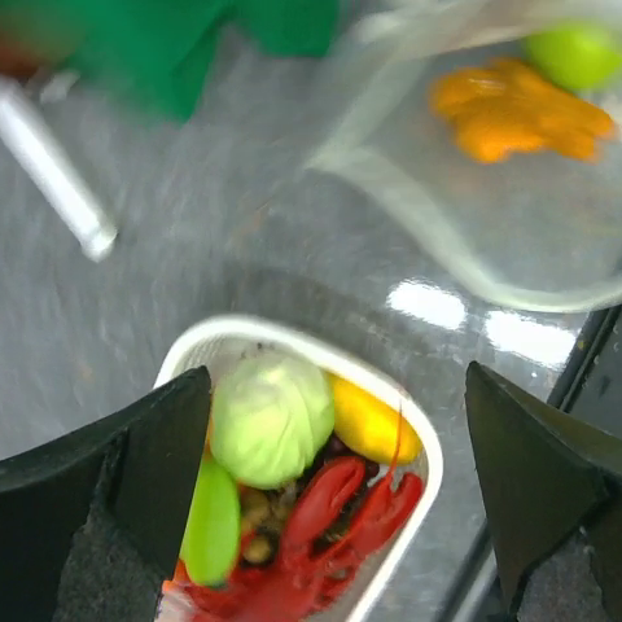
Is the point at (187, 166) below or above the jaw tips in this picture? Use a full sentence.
In the picture, the point at (187, 166) is above the jaw tips.

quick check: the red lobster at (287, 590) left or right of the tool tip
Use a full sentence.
In this image, the red lobster at (287, 590) sits on the gripper's left.

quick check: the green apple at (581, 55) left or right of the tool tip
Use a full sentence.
In this image, the green apple at (581, 55) sits on the gripper's right.

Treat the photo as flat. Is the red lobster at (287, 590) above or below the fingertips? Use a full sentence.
In the photo, the red lobster at (287, 590) is below the fingertips.

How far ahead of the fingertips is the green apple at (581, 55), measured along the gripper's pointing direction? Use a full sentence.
Along the tool axis, the green apple at (581, 55) sits beyond the tool tip by 24.8 centimetres.

